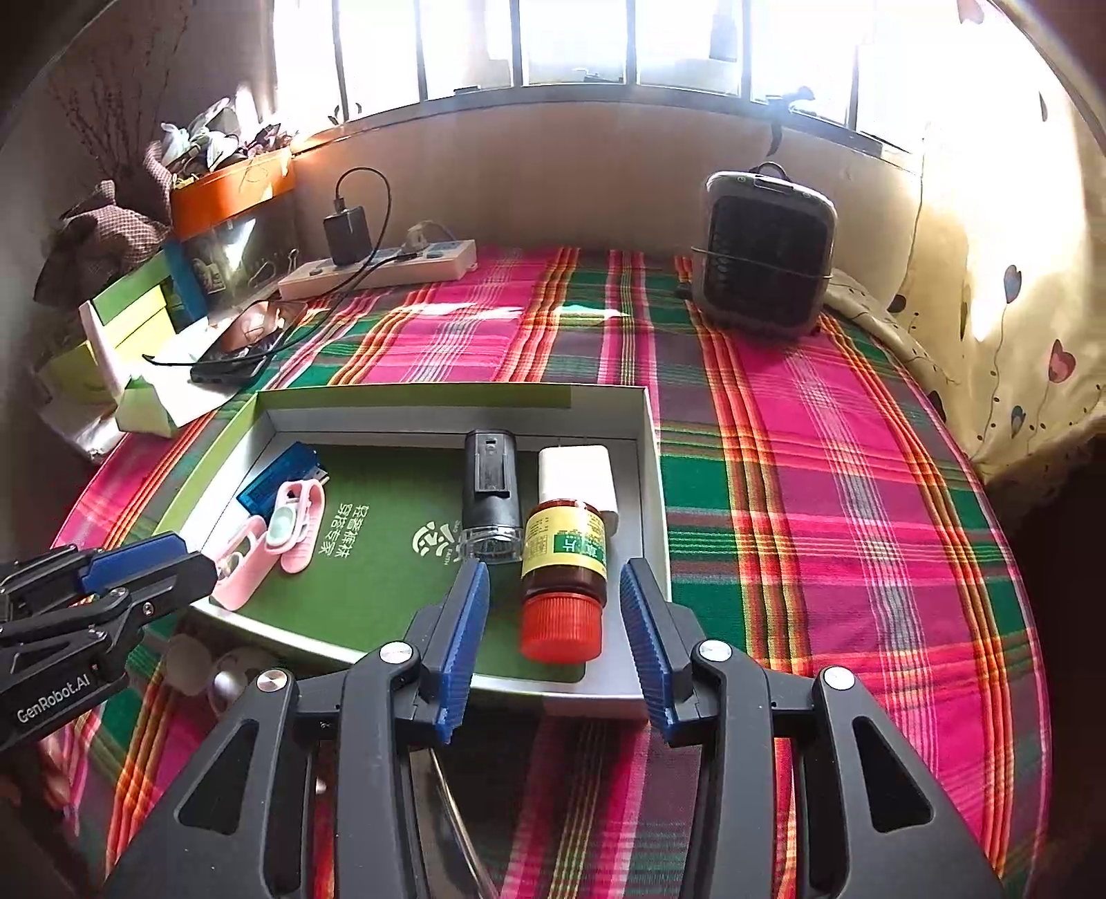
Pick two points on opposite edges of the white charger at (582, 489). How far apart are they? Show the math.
Actual size: about 3.2 cm
Edge pixels: (538, 489), (614, 489)
Size in the image = 614 - 538 = 76 px
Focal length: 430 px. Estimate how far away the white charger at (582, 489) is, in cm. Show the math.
Depth = focal length * actual size / size in the image = 430 * 3.2 / 76 = 18.1 cm
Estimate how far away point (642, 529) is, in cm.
18.5
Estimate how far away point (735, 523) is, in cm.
18.8
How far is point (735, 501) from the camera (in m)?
0.198
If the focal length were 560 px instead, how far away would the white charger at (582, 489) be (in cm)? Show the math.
Depth = focal length * actual size / size in the image = 560 * 3.2 / 76 = 23.6 cm
